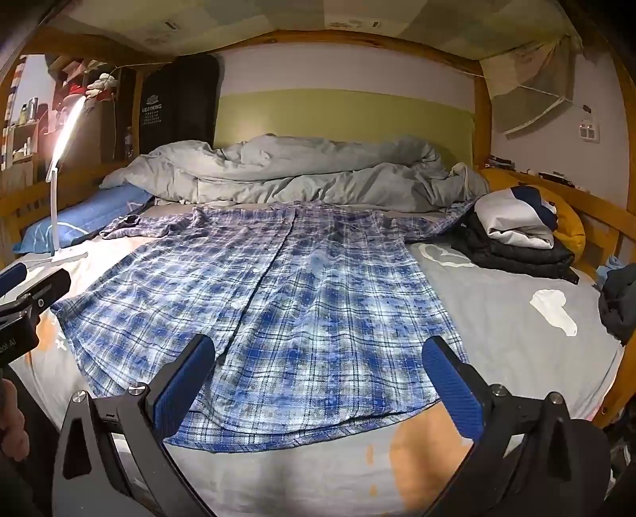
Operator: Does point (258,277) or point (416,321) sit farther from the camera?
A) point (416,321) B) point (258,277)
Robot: B)
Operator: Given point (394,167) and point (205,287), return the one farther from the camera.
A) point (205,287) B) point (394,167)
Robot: B)
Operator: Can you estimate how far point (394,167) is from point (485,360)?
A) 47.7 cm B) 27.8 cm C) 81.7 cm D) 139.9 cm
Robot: C)
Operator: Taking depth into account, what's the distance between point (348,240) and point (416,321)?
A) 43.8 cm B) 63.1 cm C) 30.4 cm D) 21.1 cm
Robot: C)
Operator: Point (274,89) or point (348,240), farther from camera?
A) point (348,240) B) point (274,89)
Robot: B)
